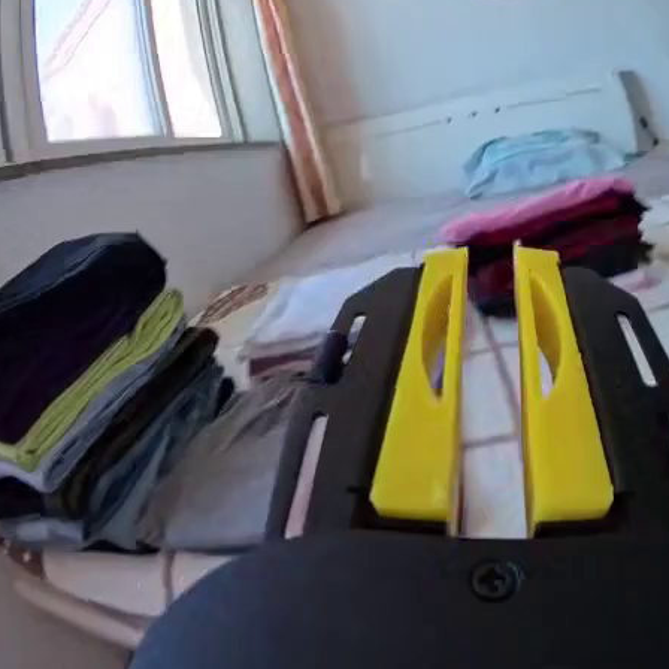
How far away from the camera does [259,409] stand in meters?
0.556

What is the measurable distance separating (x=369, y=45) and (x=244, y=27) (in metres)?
0.820

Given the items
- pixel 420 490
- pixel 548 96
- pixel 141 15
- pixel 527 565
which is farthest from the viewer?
pixel 548 96

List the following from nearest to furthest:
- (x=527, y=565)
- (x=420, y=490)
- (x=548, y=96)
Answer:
(x=527, y=565) < (x=420, y=490) < (x=548, y=96)

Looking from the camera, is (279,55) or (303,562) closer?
(303,562)

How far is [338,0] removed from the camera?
7.266 feet

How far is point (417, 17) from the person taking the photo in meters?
2.131

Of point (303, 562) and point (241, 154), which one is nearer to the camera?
point (303, 562)

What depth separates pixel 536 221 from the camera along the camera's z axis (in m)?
0.572

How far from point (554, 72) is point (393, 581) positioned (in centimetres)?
290.9

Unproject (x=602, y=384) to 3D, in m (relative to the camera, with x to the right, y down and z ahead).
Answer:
(0.052, 0.012, 0.071)

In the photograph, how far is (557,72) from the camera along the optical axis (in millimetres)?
2021

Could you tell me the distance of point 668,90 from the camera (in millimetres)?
1810

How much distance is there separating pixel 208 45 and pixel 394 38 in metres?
1.189

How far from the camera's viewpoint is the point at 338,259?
5.065 ft

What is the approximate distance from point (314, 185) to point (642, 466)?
2587 millimetres

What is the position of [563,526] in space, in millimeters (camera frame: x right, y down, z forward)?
(35, 33, 59)

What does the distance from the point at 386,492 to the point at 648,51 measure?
10.441ft

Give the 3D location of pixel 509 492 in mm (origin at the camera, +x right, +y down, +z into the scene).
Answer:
(142, 142, 332)

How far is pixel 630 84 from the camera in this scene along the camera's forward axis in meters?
1.887

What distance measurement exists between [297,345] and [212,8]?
262.1 centimetres

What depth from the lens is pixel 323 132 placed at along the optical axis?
2.577 m

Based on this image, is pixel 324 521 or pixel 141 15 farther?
pixel 141 15
